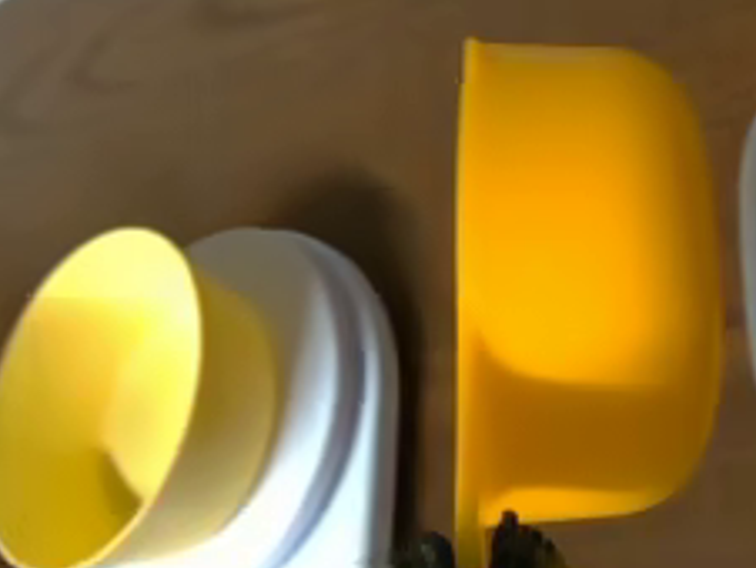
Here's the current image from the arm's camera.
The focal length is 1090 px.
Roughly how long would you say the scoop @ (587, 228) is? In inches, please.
Approx. 1.9 in
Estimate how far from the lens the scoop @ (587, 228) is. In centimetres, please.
Approx. 10.2 cm
